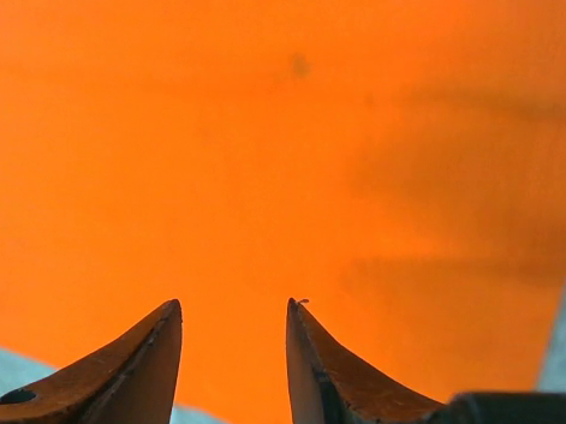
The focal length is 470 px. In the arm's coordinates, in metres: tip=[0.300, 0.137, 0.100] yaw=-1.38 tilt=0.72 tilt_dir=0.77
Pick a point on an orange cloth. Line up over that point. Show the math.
Orange cloth: at (376, 143)
Where the gripper would land: (318, 246)
Offset right in the image ≈ 0.025 m
Offset up in the image ≈ 0.048 m
Image right, in the arm's axes = (cos(yaw), sin(yaw)) = (cos(-1.38), sin(-1.38)) = (0.190, -0.982)
Image up, in the arm's axes = (-sin(yaw), cos(yaw)) = (0.982, 0.190)
Move = offset right × image right + offset up × image up = 0.025 × (0.190, -0.982) + 0.048 × (0.982, 0.190) = (0.052, -0.015) m
New position = tip + move = (0.300, 0.137) + (0.052, -0.015) = (0.352, 0.122) m
Distance to move = √(0.052² + (-0.015)²) = 0.054 m
Lined up before moving (within 0.02 m)? 0.054 ≥ 0.02, so no
